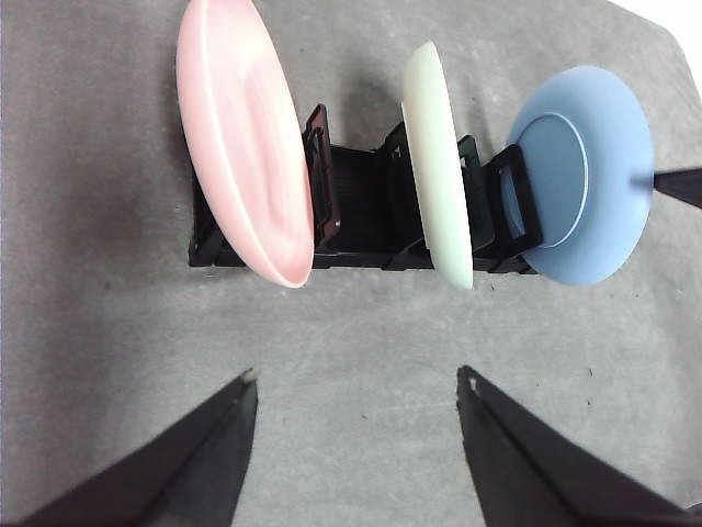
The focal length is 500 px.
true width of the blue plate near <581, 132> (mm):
108
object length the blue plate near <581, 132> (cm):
19.1
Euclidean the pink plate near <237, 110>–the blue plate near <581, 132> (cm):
28.3
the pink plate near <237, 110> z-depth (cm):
33.9
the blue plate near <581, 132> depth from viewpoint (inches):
16.6
